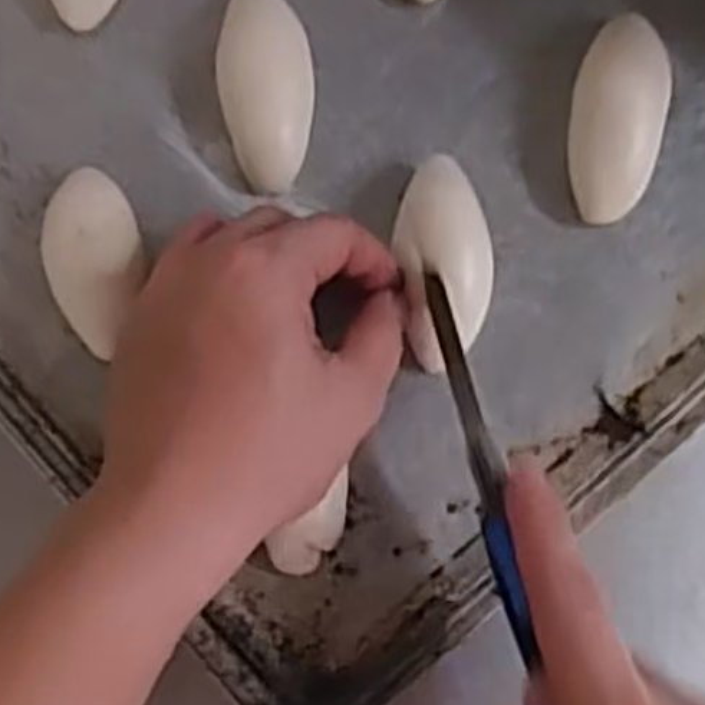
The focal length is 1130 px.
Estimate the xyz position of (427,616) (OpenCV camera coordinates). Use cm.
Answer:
(2.7, 9.8, 41.4)

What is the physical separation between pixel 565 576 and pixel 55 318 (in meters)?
0.216

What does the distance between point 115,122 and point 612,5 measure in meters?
0.205

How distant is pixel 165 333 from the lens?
35.9cm

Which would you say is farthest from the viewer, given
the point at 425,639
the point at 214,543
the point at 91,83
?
the point at 91,83

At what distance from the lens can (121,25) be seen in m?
0.461

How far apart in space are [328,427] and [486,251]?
107 mm

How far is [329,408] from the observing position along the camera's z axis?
0.363 meters

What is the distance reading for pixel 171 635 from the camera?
332 millimetres

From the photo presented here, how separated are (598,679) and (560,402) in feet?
0.434

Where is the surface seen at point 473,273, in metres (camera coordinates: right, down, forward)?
(0.044, -0.029, 0.425)

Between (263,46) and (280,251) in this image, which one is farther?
(263,46)

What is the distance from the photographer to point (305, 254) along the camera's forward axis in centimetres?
36.8

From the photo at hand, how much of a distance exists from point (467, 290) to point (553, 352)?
4.3 centimetres

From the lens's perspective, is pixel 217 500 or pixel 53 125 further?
pixel 53 125

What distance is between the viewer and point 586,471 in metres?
0.426

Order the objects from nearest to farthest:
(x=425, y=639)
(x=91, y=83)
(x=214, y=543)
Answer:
(x=214, y=543) → (x=425, y=639) → (x=91, y=83)

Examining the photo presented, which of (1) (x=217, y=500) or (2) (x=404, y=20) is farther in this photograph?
(2) (x=404, y=20)

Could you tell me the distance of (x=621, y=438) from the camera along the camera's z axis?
1.404 ft

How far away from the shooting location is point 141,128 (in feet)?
1.490

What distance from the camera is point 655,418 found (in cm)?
42.9

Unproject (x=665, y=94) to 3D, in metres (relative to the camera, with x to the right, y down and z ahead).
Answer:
(0.118, -0.097, 0.443)

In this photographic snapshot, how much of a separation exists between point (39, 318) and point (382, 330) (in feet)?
0.446
